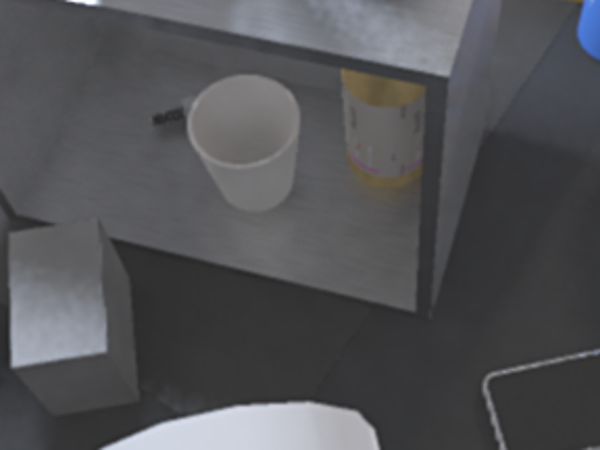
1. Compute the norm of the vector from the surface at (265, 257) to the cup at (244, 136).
9.7 centimetres
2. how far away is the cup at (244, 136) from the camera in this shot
79.2 centimetres
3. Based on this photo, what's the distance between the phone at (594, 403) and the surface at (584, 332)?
5.7 centimetres
